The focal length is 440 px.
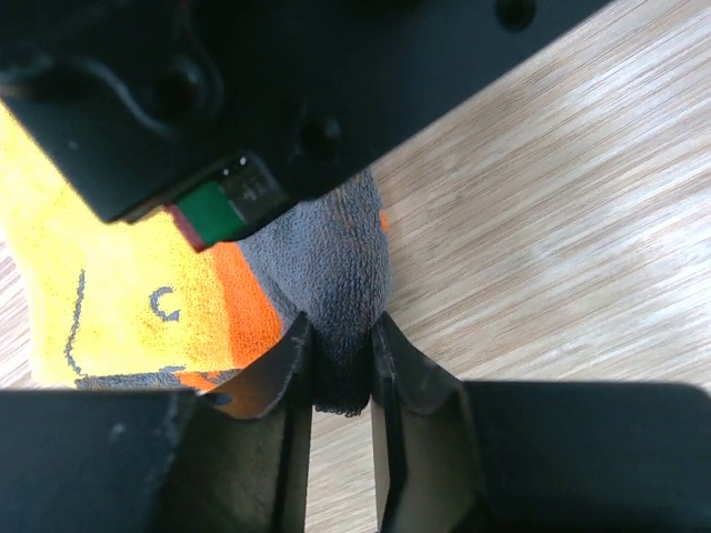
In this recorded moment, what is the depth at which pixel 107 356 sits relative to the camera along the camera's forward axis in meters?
0.164

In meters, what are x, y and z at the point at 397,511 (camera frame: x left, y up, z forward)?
(-0.009, -0.052, 0.092)

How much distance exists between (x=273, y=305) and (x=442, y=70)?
124mm

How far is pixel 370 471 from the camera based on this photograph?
0.165 meters

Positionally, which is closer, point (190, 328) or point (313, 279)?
point (313, 279)

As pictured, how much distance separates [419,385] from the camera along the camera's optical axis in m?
0.085

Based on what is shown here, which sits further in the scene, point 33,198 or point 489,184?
point 33,198

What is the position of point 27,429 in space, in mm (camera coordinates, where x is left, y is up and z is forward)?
(24, -12, 32)

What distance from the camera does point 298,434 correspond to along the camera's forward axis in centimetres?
10.2

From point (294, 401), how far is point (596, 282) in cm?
10.0

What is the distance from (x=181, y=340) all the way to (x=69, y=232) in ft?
0.212

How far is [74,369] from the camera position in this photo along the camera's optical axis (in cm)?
16.6

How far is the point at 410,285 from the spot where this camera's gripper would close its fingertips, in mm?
25

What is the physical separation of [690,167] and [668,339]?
0.051 m

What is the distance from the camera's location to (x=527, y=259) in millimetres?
139

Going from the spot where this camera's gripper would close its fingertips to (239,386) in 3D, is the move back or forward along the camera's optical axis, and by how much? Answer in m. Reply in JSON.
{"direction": "back", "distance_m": 0.067}

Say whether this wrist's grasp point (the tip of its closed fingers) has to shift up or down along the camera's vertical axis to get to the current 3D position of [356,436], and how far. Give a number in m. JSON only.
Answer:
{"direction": "down", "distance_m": 0.045}

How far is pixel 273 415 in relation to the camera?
0.223 feet

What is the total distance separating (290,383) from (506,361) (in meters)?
0.087

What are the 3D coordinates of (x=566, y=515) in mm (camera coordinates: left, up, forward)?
(-15, -18, 31)

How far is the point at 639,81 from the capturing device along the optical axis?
124mm

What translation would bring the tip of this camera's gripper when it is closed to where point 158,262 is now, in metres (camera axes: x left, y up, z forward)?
(0.070, 0.021, 0.012)

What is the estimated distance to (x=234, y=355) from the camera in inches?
6.14

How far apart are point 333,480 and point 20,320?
0.530 ft
